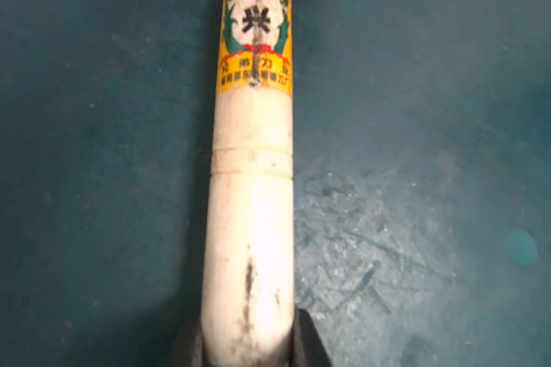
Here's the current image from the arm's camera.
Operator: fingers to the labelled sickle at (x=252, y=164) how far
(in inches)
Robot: 1.9 inches.
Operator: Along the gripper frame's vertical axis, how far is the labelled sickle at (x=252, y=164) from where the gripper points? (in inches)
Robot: Up: 1.8 inches.
